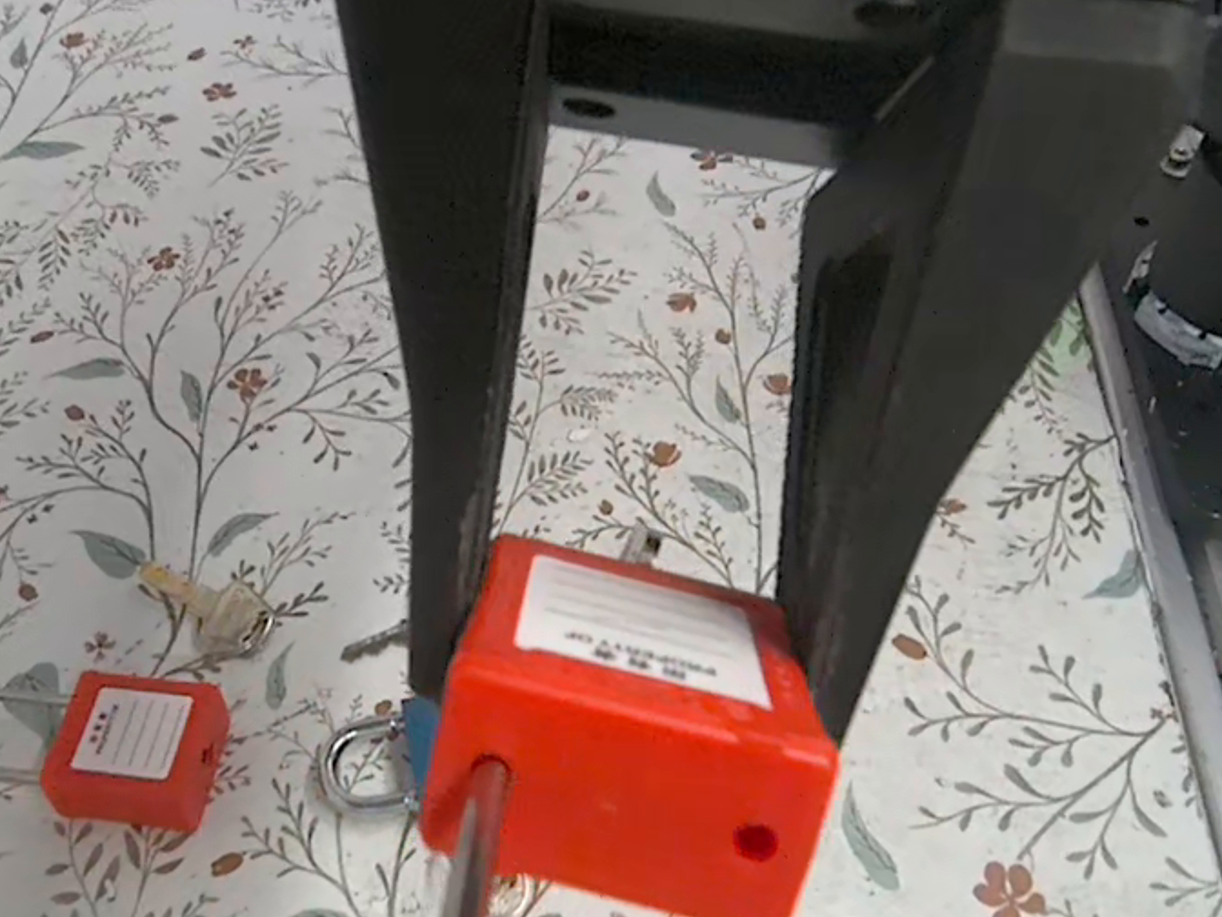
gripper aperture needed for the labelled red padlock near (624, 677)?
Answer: 3.8 cm
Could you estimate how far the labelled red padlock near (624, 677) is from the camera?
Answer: 12.1 cm
